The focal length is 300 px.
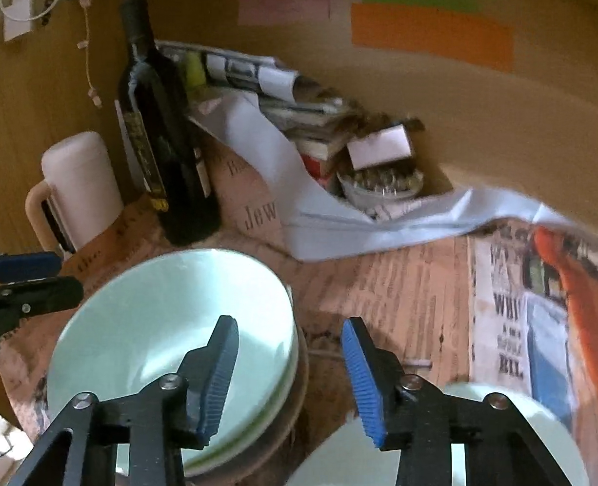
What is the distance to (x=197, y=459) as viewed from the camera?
83mm

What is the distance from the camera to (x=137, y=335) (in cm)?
17.0

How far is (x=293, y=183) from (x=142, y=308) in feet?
0.674

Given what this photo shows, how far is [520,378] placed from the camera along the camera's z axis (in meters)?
0.164

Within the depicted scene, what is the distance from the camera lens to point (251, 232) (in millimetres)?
293

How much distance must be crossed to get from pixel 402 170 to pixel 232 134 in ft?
0.627

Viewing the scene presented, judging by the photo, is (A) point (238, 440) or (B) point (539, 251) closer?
(A) point (238, 440)

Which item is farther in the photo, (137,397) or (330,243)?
(330,243)

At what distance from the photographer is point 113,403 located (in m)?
0.065

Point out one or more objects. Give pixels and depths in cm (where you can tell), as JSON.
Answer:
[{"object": "pink mug", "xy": [82, 183], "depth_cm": 25.0}, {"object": "dark wine bottle", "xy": [160, 134], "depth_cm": 25.3}, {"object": "brownish plate", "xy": [262, 443]}]

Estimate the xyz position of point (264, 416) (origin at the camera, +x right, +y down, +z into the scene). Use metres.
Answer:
(-0.013, 0.067, 0.103)

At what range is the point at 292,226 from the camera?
0.314m

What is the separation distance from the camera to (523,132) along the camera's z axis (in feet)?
0.908

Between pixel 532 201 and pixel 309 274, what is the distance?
303 mm

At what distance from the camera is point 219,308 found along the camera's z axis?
182 mm

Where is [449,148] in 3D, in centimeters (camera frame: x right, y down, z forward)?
(18.9, -12.0, 33.7)

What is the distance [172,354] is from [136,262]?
0.180m

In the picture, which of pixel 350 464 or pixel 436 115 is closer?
pixel 350 464
